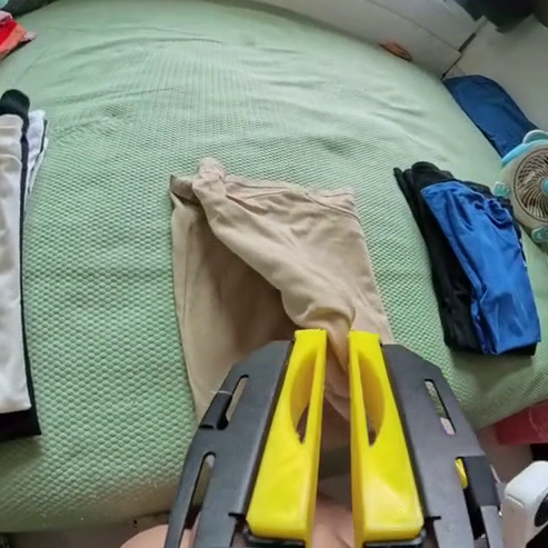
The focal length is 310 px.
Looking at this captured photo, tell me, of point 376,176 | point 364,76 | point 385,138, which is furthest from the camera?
point 364,76

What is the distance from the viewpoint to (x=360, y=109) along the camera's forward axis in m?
0.746

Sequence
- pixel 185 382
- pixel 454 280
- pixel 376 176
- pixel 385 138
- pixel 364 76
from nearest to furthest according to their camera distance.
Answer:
1. pixel 185 382
2. pixel 454 280
3. pixel 376 176
4. pixel 385 138
5. pixel 364 76

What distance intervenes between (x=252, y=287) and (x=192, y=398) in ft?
0.461

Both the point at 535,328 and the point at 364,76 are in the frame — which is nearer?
the point at 535,328

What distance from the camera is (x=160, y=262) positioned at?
0.367 m

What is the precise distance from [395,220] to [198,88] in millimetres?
458

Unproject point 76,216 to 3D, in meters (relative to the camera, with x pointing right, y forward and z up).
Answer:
(-0.246, 0.359, 0.082)

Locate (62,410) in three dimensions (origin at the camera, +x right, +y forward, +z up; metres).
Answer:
(-0.220, 0.262, -0.119)

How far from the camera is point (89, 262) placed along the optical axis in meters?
0.339

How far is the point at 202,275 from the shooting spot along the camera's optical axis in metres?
0.366

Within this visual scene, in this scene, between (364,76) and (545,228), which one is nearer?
(545,228)

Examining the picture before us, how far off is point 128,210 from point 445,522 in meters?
0.429

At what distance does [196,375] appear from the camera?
308 mm

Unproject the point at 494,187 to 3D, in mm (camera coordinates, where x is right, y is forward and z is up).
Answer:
(602, 744, 283)

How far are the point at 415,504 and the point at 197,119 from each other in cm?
59.1

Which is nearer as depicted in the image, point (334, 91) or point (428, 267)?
point (428, 267)

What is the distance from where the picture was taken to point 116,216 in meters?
0.377

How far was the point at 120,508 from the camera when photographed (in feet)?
0.822

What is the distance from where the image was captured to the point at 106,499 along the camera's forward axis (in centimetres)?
24.5

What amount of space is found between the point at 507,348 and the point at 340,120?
577mm

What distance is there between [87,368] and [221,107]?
0.489 meters

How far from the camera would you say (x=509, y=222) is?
0.531 metres
